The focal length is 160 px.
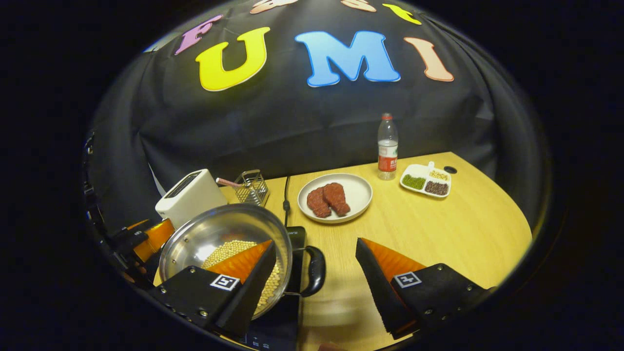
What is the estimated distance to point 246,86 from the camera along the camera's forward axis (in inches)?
16.59

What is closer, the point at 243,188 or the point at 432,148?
the point at 243,188

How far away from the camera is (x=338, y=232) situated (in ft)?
1.095

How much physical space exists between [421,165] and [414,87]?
1.119 feet

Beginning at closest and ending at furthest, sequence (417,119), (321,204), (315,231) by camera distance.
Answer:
(315,231) < (321,204) < (417,119)

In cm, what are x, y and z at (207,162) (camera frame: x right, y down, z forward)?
(-46.9, -8.7, 57.7)

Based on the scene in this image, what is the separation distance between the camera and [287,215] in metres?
0.395

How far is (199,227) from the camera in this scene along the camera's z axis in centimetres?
24.3

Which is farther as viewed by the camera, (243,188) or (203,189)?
(243,188)

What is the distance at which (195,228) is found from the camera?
0.238m

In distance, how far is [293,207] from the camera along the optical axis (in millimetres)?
437

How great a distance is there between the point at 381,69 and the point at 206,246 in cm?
76.2

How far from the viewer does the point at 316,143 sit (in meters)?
0.550

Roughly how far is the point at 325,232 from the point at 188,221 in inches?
12.06

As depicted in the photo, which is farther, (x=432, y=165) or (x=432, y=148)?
(x=432, y=148)

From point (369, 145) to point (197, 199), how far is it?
0.600 meters

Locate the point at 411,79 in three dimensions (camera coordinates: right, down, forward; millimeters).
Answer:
(372, -428, 379)

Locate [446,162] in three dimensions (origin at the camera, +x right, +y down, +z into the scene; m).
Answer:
(0.540, -0.076, 0.456)

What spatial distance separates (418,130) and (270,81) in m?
0.591

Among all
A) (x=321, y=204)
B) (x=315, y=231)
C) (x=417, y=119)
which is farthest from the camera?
(x=417, y=119)

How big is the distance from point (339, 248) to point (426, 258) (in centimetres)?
18.9

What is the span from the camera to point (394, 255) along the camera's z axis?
0.324 feet

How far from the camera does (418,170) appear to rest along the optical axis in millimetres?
439
